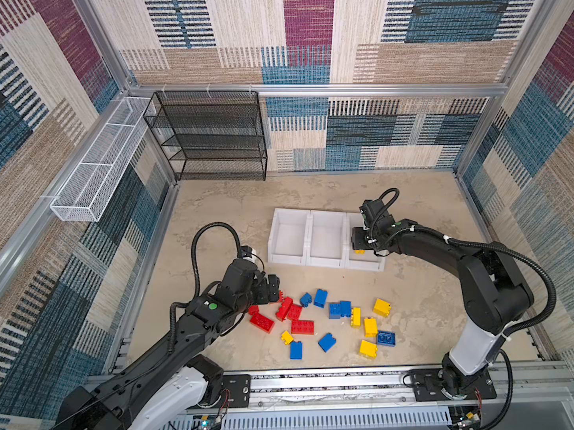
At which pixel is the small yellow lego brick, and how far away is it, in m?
(287, 338), 0.817 m
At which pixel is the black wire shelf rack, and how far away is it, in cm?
(202, 135), 111.3 cm
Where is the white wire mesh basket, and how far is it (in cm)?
(85, 195), 71.3 cm
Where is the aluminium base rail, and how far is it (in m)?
(369, 397), 0.740 m
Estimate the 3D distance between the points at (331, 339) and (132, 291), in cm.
65.6
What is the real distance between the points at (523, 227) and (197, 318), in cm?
95.2
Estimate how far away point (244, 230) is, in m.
1.056
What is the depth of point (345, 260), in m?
0.926
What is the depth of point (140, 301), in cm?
92.8
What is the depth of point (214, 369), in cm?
66.3
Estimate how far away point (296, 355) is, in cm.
79.8
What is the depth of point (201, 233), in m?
0.661
